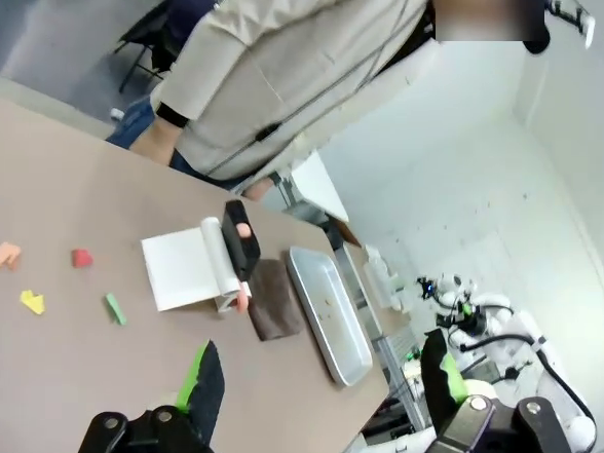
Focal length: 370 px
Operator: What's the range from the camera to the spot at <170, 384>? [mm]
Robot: 399 mm
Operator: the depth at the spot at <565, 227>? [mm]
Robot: 3116 mm
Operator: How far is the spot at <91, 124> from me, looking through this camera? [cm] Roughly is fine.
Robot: 163 cm
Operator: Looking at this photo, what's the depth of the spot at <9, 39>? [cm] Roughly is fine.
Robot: 126 cm
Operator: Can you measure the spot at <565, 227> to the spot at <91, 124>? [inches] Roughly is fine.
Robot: 159 in
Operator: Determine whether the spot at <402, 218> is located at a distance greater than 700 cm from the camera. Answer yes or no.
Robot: no
